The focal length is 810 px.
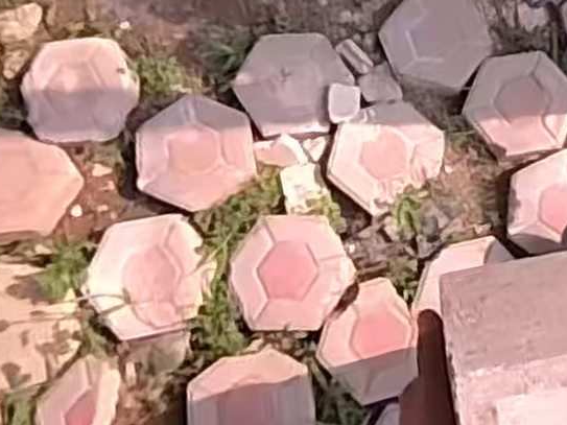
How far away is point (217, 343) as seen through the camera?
1527 millimetres

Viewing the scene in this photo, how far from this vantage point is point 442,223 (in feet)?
4.889

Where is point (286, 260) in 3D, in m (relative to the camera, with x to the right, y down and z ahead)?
(0.017, 0.081, 1.509)

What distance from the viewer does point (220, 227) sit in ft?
5.062

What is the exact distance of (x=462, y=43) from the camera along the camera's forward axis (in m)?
1.520

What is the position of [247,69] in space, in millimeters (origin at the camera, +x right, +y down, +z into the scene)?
(-58, -269, 1577)

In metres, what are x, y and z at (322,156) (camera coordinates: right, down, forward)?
(0.077, -0.105, 1.542)

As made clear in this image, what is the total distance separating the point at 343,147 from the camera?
151.9cm

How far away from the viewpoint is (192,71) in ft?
5.314

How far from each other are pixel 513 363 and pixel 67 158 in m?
1.299

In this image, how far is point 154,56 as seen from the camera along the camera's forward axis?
163.6 centimetres

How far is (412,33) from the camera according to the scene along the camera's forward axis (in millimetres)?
1535

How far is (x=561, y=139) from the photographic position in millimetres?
1427

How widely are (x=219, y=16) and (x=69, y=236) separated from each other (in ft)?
1.582

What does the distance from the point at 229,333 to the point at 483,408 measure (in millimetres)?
1107
